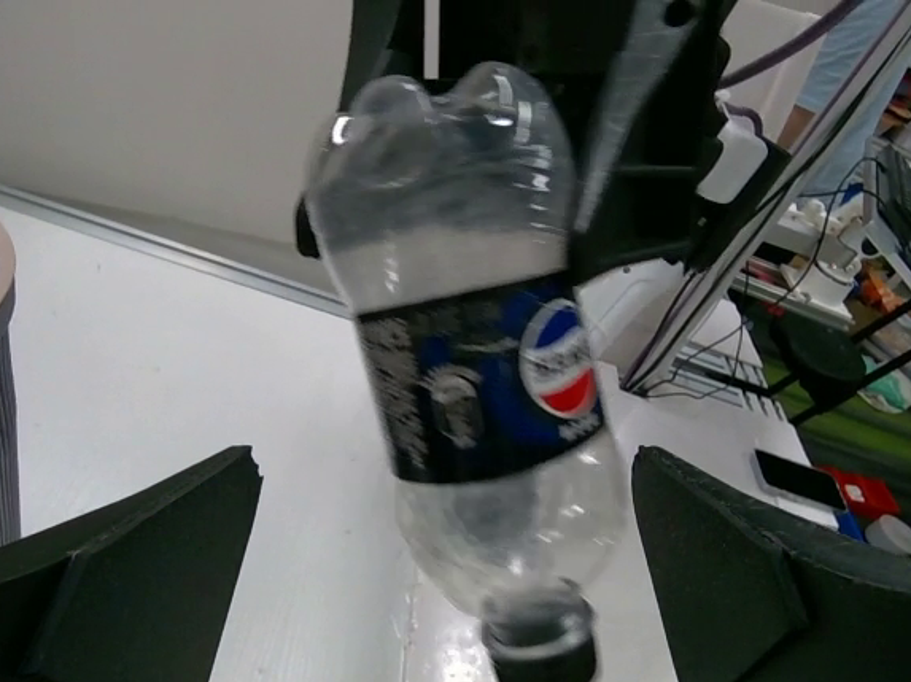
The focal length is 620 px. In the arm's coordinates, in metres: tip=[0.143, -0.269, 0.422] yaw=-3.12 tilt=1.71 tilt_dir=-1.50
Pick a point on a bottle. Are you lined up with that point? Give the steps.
Bottle: at (439, 197)
Going straight down, the gripper lands at: (442, 458)
Offset right in the picture ≈ -0.019 m
Offset up in the picture ≈ 0.018 m
Picture right, in the arm's axes = (cos(yaw), sin(yaw)) = (cos(-3.12), sin(-3.12)) = (-1.000, -0.022)
Picture up, in the arm's axes = (-sin(yaw), cos(yaw)) = (0.022, -1.000)
Move = offset right × picture right + offset up × picture up = -0.019 × (-1.000, -0.022) + 0.018 × (0.022, -1.000) = (0.019, -0.018) m
Target = tip + move = (0.143, -0.269) + (0.019, -0.018) = (0.162, -0.287) m
Length of the move = √(0.019² + (-0.018)²) = 0.026 m
Lined up (within 0.02 m)? 0.026 ≥ 0.02, so no
